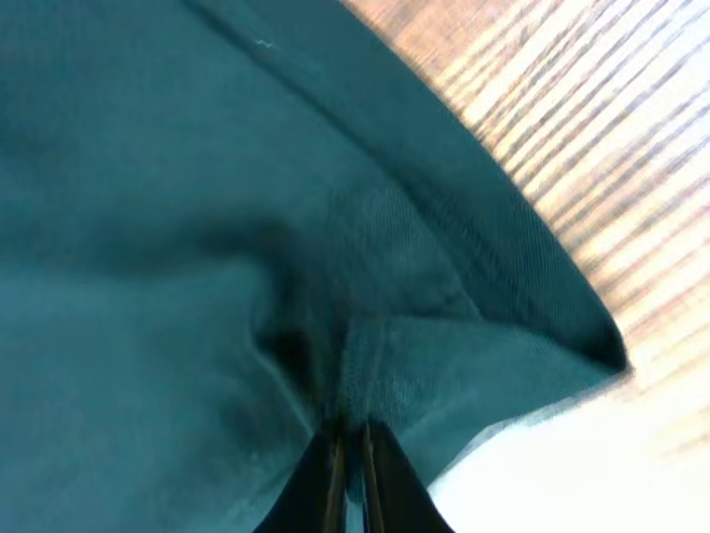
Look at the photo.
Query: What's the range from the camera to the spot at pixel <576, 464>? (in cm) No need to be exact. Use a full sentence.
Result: Relative to the camera, the spot at pixel <576, 464> sits at a depth of 17 centimetres.
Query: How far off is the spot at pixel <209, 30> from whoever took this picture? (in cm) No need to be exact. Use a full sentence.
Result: The distance from the camera to the spot at pixel <209, 30> is 12 centimetres.
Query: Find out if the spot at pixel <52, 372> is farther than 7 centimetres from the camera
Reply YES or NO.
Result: YES
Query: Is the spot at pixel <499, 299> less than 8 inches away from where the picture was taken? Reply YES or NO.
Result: YES
